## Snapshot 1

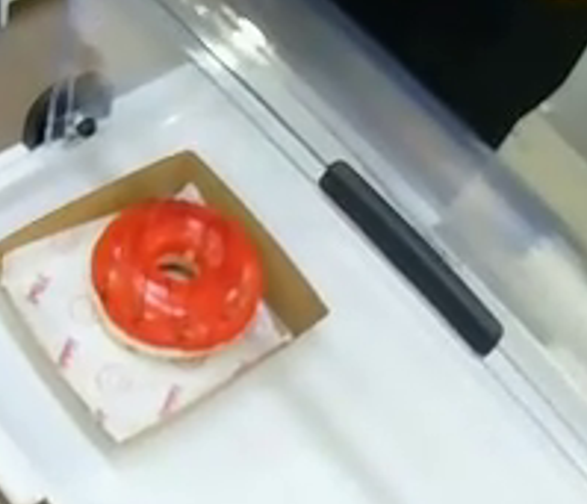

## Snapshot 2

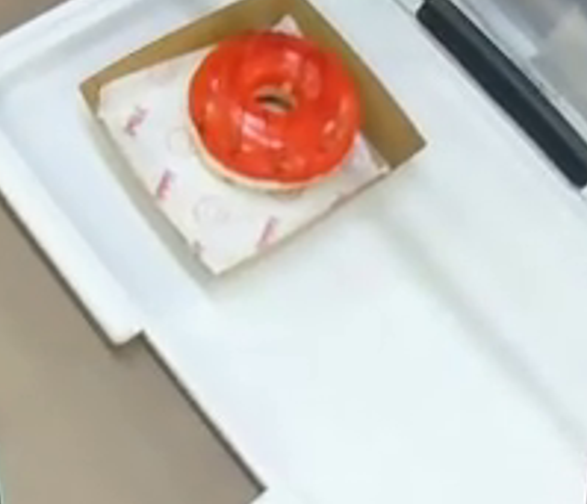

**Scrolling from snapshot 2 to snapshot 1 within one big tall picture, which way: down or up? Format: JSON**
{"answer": "up"}

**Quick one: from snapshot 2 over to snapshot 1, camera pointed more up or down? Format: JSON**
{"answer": "up"}

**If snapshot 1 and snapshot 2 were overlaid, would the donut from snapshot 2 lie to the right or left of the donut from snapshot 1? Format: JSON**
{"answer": "right"}

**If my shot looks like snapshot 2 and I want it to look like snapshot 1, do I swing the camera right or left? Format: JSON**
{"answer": "right"}

